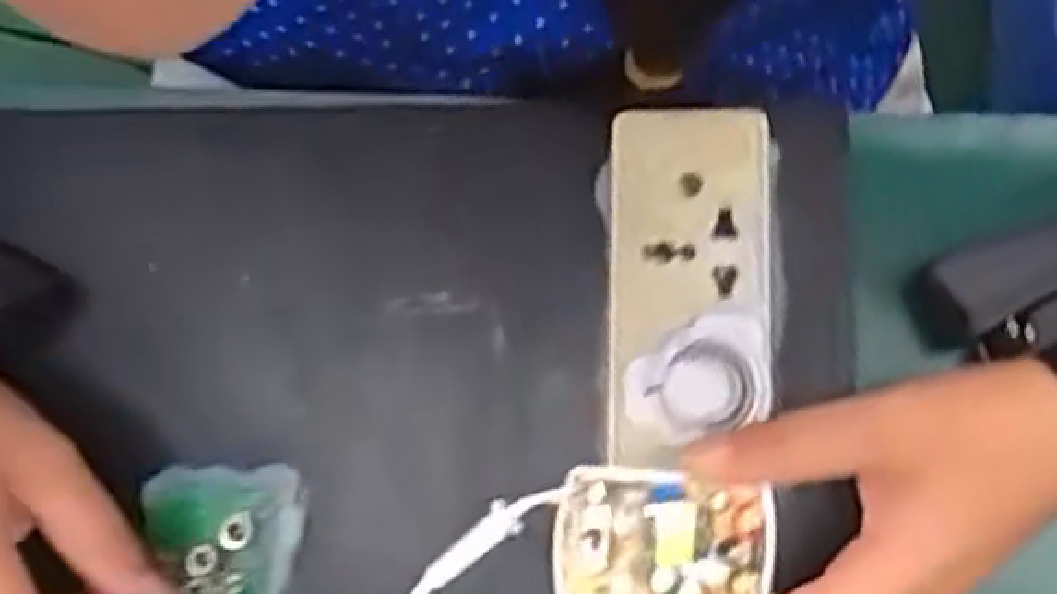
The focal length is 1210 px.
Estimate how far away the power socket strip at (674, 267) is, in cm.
39.9
